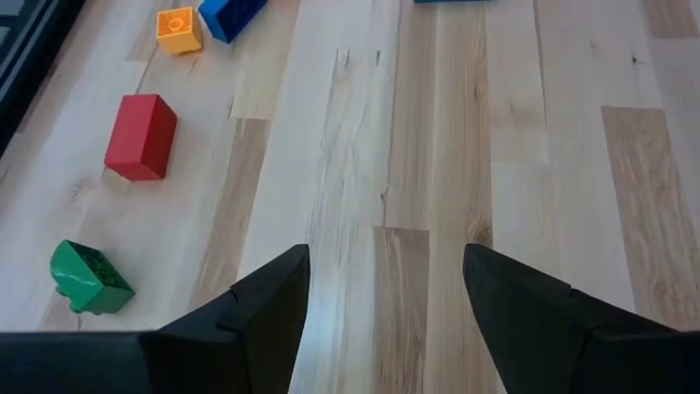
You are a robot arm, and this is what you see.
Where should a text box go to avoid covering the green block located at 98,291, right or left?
right
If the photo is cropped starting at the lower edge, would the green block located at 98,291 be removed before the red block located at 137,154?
yes
